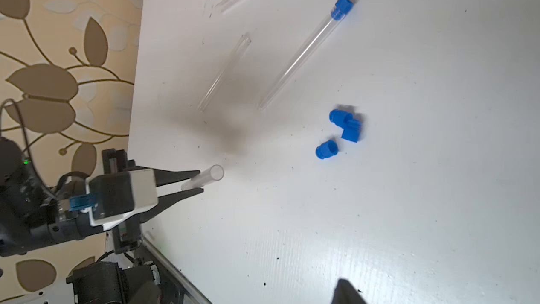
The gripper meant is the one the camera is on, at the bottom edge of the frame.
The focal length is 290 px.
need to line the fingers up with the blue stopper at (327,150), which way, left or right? Right, no doubt.
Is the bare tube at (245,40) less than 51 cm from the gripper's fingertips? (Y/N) Y
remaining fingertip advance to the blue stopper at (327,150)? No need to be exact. It's 20 cm.
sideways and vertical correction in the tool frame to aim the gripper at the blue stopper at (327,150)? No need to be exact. It's 9 cm right and 6 cm down in the gripper's frame.
